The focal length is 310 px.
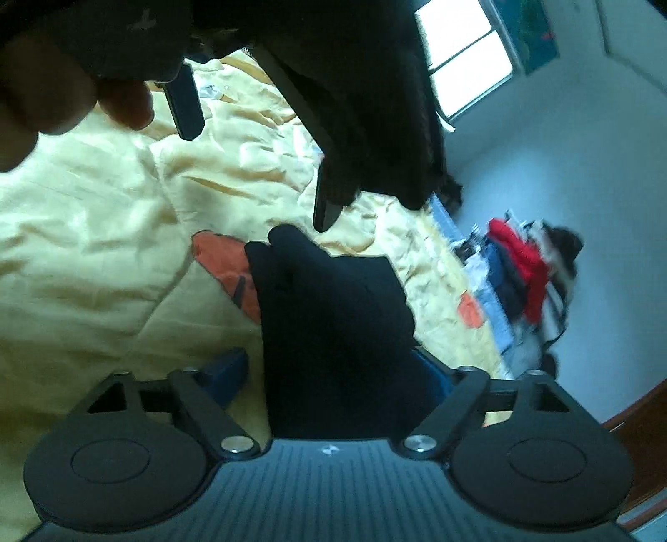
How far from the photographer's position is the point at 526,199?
223.5cm

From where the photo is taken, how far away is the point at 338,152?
10.5cm

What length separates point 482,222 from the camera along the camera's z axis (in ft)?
8.131

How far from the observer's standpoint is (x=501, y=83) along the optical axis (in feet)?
6.525

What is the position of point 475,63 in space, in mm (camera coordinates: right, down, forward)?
(1168, -1732, 1839)

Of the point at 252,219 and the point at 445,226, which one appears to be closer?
the point at 252,219

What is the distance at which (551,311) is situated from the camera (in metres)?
1.643

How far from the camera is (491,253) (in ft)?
5.500

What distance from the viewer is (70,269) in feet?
0.325

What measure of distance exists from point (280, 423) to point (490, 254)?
1829mm

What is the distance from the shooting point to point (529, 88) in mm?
2025

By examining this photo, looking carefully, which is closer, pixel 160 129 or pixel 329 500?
pixel 329 500

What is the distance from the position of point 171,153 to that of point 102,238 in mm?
99

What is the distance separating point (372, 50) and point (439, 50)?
2450 mm

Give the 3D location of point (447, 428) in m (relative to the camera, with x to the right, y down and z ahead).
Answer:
(0.026, 0.033, 0.060)

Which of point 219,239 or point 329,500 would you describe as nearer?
point 329,500

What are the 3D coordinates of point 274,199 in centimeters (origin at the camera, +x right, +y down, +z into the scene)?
(-4.6, -6.8, 25.5)

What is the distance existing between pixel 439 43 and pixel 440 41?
2.6 centimetres

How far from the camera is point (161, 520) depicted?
0.033m

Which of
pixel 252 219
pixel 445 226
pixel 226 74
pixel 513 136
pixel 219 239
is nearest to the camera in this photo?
pixel 219 239

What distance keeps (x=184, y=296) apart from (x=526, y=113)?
3.336 meters

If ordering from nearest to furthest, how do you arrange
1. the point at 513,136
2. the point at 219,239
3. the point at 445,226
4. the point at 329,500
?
1. the point at 329,500
2. the point at 219,239
3. the point at 445,226
4. the point at 513,136

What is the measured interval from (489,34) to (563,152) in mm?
1216
